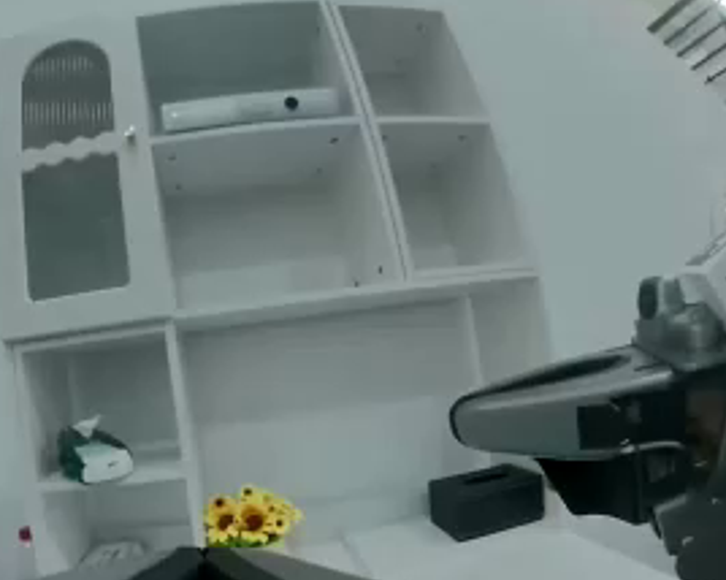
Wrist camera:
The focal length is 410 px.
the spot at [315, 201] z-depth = 97 cm.
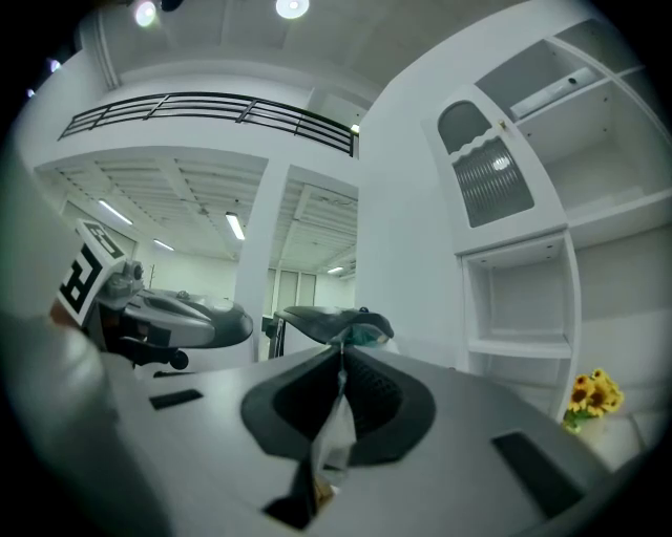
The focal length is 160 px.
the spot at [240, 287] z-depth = 105 cm.
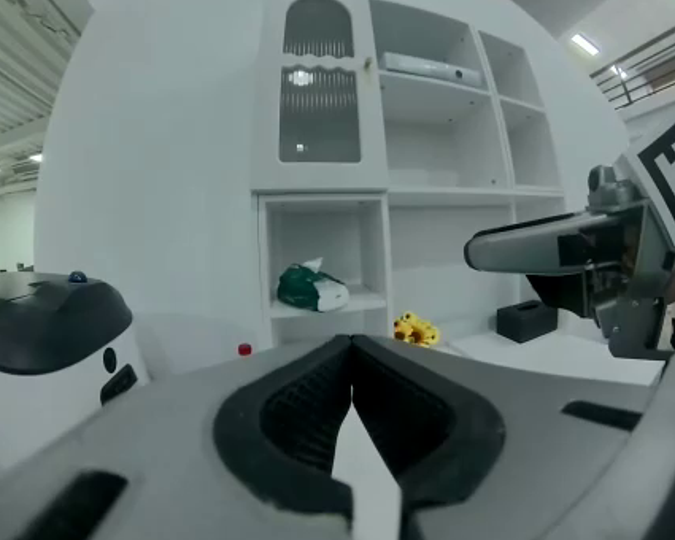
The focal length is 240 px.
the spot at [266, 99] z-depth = 43 cm.
